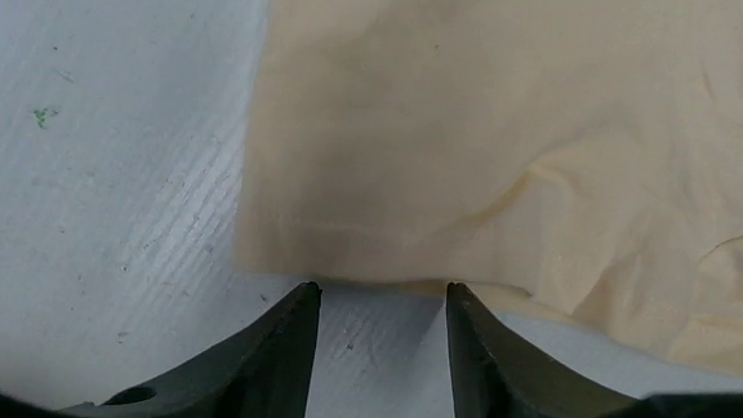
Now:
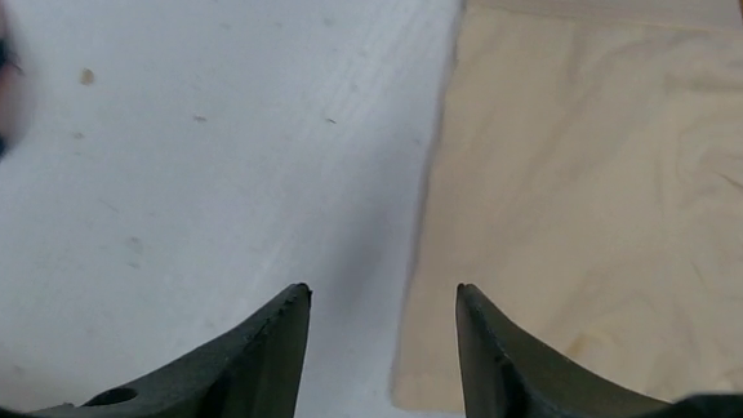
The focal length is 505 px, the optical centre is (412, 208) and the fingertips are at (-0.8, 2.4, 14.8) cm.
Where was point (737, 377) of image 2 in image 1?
out of view
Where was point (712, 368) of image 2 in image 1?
[710, 232]
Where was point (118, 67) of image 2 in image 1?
out of view
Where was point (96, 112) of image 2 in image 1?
out of view
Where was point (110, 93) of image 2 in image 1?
out of view
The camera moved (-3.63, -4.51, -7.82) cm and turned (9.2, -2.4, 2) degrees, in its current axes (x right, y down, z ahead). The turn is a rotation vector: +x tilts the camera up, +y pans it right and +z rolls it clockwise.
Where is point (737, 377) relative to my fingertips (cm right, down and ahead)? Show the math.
In image 1: out of view, so can't triangulate
Estimated depth ≈ 23.6 cm
Right of the camera ≈ 15.4 cm
Down from the camera ≈ 8.0 cm
From the fingertips = (right, down, depth) - fingertips = (15.4, 8.0, 23.6) - (-0.8, 2.4, 14.8) = (16.2, 5.6, 8.8) cm
Between the fingers? no
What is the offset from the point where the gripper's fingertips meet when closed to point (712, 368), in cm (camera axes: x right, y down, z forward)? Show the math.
In image 1: (710, 232)
Lens distortion: small
Without the rotation = (710, 232) rotated by (-9.2, 2.4, -2) degrees = (748, 305)
Parallax in y = 305 - 368 = -63 px
Pixels from centre = 305 - 208 = 97 px
Depth = (focal length × move down - pixels from centre × move ahead) / parallax = (505 × (-4.51) - 97 × (-7.82)) / (-63) = (-2277.55 - (-758.54)) / (-63) = -1519.01 / (-63) = 24.1 cm
Right of the camera ≈ 14.6 cm
Down from the camera ≈ 7.8 cm
From the fingertips = (right, down, depth) - fingertips = (14.6, 7.8, 24.1) - (-0.8, 2.4, 14.8) = (15.4, 5.4, 9.3) cm
Between the fingers? no
